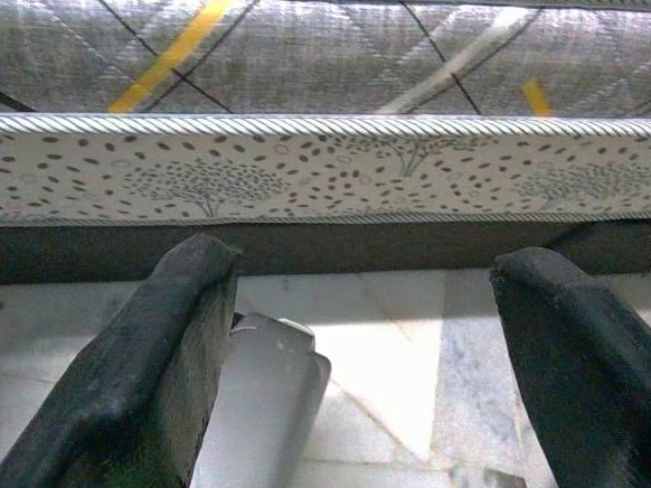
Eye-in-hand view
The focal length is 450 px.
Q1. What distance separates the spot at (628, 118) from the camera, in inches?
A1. 11.1 inches

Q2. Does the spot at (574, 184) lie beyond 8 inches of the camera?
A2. yes

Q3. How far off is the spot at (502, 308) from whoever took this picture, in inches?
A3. 3.8 inches

